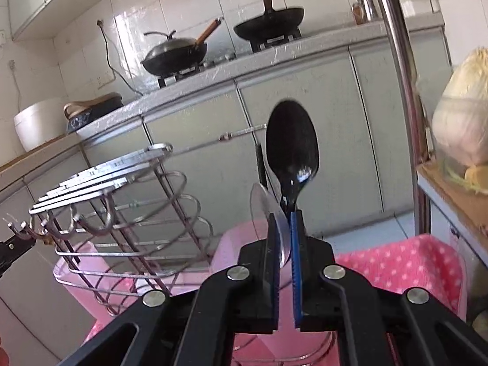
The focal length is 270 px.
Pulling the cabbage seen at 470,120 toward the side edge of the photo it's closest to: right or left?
right

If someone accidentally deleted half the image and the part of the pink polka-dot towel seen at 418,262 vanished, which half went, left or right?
right

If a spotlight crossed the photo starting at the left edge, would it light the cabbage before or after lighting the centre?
after

